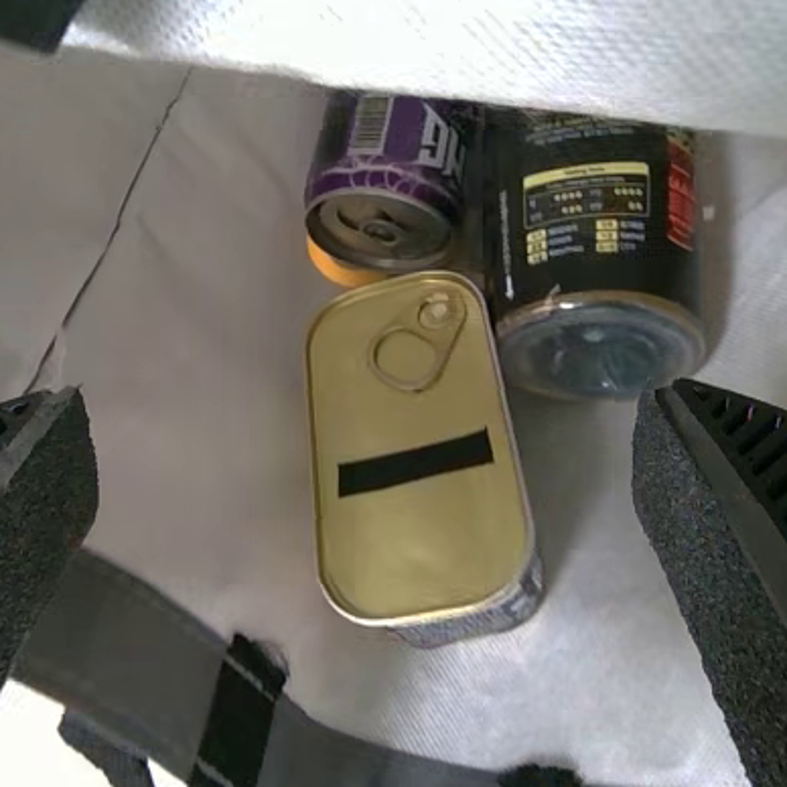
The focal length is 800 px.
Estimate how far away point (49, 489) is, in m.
0.101
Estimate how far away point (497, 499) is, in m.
0.218
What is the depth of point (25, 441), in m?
0.097
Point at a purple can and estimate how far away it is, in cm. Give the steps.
Position in the image: (386, 183)
Endpoints: (310, 176), (461, 189)
Size in the image = sqrt((461 - 310)**2 + (189 - 176)**2) = 152 px
True size ~ 4.9 cm
Depth = focal length * true size / size in the image = 800 * 4.9 / 152 = 25.8 cm
